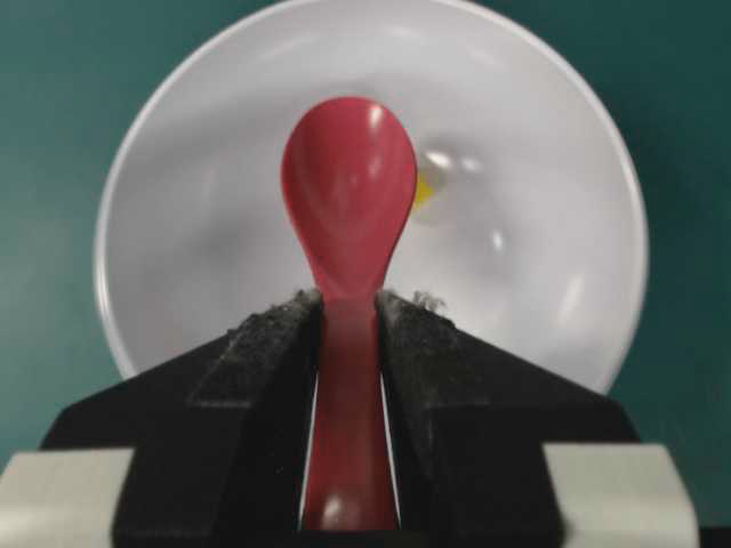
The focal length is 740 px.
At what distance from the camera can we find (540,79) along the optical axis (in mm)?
212

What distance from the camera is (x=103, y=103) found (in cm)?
29.0

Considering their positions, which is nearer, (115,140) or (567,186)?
(567,186)

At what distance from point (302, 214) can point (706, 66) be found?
0.568 feet

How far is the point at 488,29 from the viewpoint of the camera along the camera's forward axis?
0.695 feet

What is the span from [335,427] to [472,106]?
12.8 centimetres

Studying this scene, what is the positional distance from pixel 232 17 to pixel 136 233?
0.374 ft

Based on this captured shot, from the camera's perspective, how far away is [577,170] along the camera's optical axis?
21.5 cm

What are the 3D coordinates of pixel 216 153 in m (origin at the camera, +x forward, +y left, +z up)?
(0.238, 0.046, 0.042)

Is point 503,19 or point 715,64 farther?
point 715,64

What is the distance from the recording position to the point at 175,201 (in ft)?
0.762

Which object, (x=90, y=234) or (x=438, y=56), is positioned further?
(x=90, y=234)

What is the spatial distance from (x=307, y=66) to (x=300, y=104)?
0.015 metres

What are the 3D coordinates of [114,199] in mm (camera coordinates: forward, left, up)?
(213, 71, 25)

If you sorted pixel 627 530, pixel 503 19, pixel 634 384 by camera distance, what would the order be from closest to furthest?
pixel 627 530 → pixel 503 19 → pixel 634 384

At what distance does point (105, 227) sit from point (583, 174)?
0.453 ft

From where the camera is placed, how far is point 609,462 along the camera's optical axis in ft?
0.252

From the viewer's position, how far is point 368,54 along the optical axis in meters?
0.229

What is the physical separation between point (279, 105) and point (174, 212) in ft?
0.160

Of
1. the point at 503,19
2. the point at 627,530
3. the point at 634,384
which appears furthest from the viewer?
the point at 634,384

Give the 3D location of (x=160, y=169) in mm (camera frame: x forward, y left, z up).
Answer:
(224, 60, 35)

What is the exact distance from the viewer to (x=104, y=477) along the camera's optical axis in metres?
0.075

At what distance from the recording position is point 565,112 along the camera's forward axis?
0.213 m
